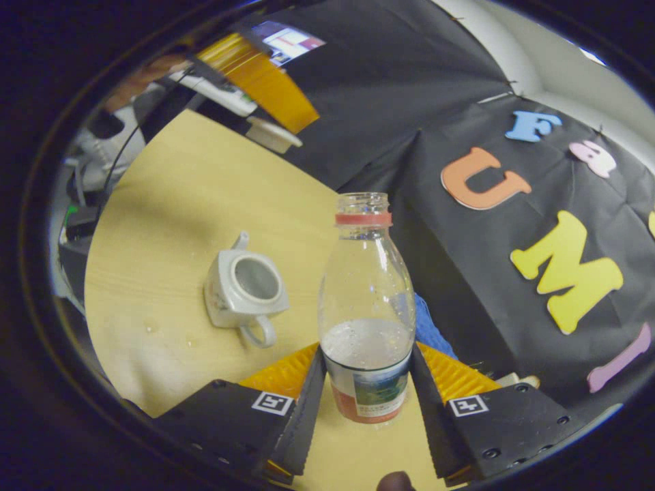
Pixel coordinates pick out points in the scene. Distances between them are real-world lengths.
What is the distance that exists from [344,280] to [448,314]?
0.64 metres

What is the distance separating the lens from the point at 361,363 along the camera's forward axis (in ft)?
0.33

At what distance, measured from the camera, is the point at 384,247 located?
0.11 metres

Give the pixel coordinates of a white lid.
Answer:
[272, 134]

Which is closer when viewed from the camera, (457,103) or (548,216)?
(548,216)

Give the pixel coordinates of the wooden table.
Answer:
(159, 204)

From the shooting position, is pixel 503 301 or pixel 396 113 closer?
pixel 503 301

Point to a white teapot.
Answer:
(244, 289)

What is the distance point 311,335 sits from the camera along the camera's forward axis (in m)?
0.28

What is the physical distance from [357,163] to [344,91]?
45.7 cm

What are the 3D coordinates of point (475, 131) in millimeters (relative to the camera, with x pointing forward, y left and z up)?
(797, -721, 695)

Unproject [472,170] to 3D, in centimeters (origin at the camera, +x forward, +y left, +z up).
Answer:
(72.3, -59.0, 37.2)

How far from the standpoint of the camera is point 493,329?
456 millimetres

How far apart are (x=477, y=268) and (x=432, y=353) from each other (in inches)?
24.09

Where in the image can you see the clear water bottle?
(366, 299)

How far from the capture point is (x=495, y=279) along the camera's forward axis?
0.52m

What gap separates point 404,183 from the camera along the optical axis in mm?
902

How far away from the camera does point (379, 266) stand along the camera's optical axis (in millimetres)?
105

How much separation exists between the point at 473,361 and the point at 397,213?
69.6 centimetres

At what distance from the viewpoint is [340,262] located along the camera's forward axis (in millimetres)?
111
